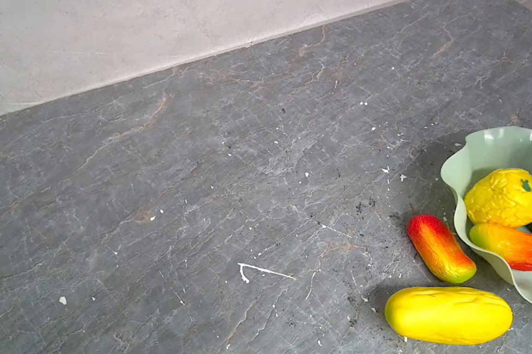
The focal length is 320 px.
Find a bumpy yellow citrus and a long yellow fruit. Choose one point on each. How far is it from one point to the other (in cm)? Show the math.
Bumpy yellow citrus: at (505, 200), depth ≈ 35.1 cm
Long yellow fruit: at (448, 315), depth ≈ 29.9 cm
Difference in the image plane ≈ 14.0 cm
Depth difference = 35.1 - 29.9 = 5.2 cm
Straight-line distance = √(difference in the image plane² + depth difference²) = √(14.0² + 5.2²) = 14.9 cm
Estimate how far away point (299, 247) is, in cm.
38.7
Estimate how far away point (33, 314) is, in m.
0.350
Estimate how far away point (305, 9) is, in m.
0.611
